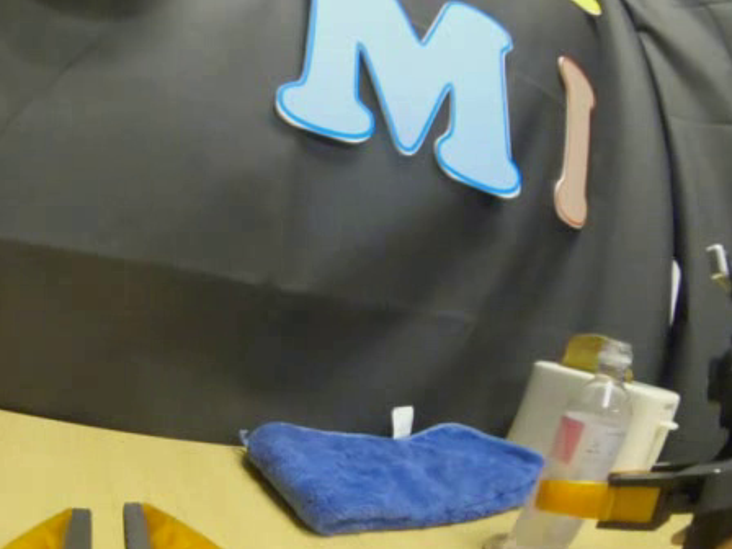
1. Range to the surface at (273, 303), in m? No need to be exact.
0.53 meters
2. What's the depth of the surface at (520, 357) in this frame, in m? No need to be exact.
0.76 meters
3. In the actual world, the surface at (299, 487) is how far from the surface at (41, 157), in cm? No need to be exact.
40 centimeters
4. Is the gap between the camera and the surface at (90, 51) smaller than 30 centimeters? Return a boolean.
false
